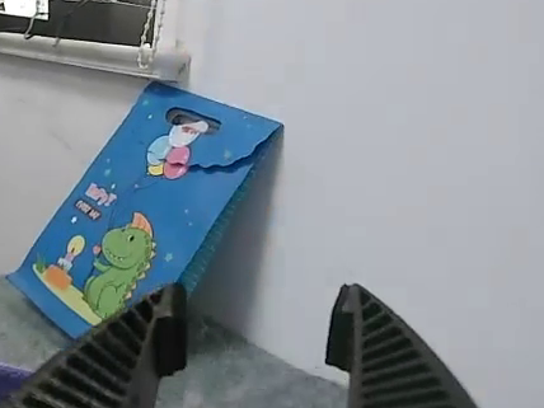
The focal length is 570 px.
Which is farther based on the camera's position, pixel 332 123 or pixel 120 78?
pixel 120 78

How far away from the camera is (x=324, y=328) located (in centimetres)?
51.9

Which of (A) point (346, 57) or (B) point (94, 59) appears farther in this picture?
(B) point (94, 59)

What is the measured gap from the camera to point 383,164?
0.467 metres

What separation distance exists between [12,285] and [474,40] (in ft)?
1.701

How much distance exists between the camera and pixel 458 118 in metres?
0.429

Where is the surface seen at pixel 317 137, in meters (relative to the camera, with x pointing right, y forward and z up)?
(0.039, 0.500, 0.058)

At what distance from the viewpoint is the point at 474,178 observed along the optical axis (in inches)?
16.80

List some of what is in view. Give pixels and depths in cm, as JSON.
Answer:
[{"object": "bag", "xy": [148, 225], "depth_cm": 52.9}]

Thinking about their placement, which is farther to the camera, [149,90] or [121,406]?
[149,90]

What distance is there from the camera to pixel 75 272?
0.547m

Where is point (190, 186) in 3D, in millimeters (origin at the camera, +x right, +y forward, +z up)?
(-76, 525, 16)

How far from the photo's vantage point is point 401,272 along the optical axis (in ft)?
1.537

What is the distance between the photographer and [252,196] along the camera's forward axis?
0.549 m

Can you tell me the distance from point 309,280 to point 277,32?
22.6 centimetres

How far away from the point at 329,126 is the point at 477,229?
0.145m

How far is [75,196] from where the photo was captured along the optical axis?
1.945ft

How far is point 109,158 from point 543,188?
40.2cm
